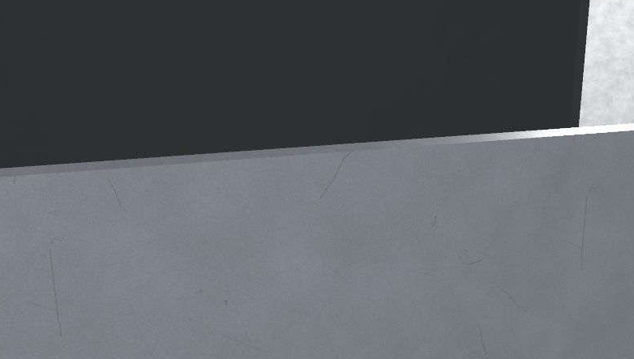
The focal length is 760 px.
Q1. Need depth of the surface at (407, 27) from the camera. A rough figure will do.
A1. The surface at (407, 27) sits about 0.69 meters away.

Q2. Need depth of the surface at (336, 79) from the camera. A rough figure will do.
A2. The surface at (336, 79) sits about 0.70 meters away.

Q3. Need depth of the surface at (214, 111) from the camera. A rough figure will do.
A3. The surface at (214, 111) sits about 0.70 meters away.

Q4. Need depth of the surface at (154, 130) from the camera. A rough figure will do.
A4. The surface at (154, 130) sits about 0.70 meters away.

